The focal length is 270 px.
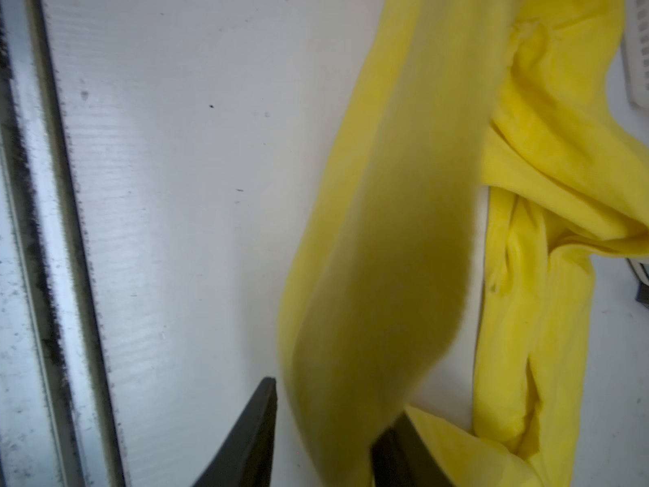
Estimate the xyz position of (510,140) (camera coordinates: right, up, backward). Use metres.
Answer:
(0.131, 0.068, -0.196)

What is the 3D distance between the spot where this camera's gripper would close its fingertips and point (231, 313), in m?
0.090

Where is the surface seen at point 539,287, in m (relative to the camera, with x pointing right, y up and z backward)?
(0.167, -0.032, -0.218)

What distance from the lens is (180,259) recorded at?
0.508 ft

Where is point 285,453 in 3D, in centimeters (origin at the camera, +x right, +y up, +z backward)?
(-2.6, -12.7, -17.8)

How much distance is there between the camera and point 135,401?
0.149m

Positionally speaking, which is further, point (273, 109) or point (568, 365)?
point (568, 365)

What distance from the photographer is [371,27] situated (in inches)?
7.82

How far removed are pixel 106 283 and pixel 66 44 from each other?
0.115 meters

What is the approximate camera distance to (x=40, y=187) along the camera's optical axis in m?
0.130

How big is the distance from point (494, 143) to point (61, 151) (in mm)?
261

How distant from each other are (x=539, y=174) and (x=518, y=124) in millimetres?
36

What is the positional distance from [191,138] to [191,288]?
0.268ft

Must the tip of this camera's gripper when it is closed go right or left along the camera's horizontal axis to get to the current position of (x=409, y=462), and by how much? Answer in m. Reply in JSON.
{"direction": "right", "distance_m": 0.022}

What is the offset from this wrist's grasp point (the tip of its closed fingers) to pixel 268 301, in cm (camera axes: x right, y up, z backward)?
(-3.4, 1.5, -7.9)

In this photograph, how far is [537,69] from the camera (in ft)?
0.628

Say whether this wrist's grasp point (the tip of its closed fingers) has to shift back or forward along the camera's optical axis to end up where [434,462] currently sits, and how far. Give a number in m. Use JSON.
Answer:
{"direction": "back", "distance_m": 0.031}

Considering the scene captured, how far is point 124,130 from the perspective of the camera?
14.3 centimetres

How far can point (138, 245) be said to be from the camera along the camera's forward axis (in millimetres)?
147

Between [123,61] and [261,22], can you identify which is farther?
[261,22]

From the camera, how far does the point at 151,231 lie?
149mm

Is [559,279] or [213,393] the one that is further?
[559,279]

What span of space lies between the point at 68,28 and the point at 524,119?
0.918ft

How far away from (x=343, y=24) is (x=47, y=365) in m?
0.258

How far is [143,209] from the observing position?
147mm
